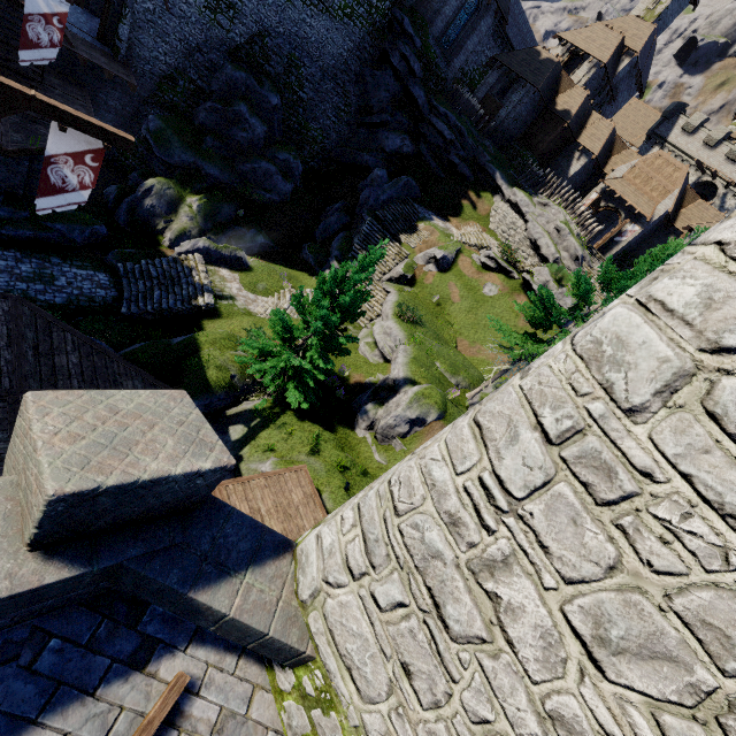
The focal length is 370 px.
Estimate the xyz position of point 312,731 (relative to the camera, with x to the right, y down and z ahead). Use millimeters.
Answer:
(-567, 3701, 3742)

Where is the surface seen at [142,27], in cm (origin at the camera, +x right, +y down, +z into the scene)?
(-1339, -2021, 2181)

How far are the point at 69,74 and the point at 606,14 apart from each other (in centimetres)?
9809

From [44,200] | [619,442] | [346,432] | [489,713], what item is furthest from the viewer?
[346,432]

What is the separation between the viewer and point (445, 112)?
31391mm

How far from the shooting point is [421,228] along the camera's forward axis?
2994cm

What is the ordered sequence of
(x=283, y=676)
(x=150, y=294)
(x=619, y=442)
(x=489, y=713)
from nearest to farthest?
(x=619, y=442)
(x=489, y=713)
(x=283, y=676)
(x=150, y=294)

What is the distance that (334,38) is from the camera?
26.7 metres

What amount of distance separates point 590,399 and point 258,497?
950 centimetres

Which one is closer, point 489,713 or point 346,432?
point 489,713

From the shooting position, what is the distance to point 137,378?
40.4 ft

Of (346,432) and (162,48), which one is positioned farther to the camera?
(162,48)

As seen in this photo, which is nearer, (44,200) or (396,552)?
(396,552)

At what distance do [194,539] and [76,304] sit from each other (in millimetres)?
17926

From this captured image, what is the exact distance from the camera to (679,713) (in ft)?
6.42

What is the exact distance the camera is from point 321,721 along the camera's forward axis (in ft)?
12.0

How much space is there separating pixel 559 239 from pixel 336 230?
18.8 meters

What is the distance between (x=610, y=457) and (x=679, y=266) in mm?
1224

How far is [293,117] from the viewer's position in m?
28.9

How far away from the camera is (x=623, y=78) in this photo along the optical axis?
3919 cm

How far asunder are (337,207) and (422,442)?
76.4 feet

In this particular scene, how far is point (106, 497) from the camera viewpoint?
8.97ft

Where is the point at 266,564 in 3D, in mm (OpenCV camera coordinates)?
(-1109, 2137, 4012)
